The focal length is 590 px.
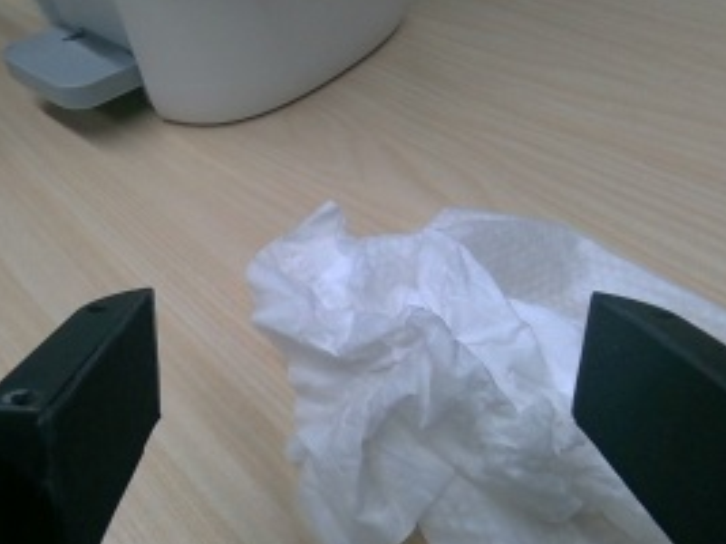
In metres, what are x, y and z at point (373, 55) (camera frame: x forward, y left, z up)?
(0.313, -0.005, 0.113)

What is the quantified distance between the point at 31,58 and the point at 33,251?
3.95 inches

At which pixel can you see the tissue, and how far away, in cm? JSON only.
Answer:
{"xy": [428, 363], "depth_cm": 12.5}

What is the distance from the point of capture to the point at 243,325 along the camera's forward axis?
19.4 cm

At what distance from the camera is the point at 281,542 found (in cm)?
14.7

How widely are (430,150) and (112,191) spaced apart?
0.136 metres

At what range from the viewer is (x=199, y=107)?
10.20 inches

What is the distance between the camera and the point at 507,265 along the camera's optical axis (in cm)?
18.4

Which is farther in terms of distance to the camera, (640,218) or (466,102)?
(466,102)

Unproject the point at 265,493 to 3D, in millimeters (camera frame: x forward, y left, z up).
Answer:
(156, 26, -59)

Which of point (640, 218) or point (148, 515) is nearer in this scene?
point (148, 515)

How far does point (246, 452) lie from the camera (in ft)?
0.537

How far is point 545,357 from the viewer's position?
149 mm

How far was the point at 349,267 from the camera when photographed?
159mm

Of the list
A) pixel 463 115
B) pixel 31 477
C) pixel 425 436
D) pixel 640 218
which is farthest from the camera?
pixel 463 115

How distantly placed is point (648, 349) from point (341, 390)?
0.245 feet

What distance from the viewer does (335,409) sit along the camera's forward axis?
0.468 ft

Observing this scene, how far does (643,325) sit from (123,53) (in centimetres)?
24.8
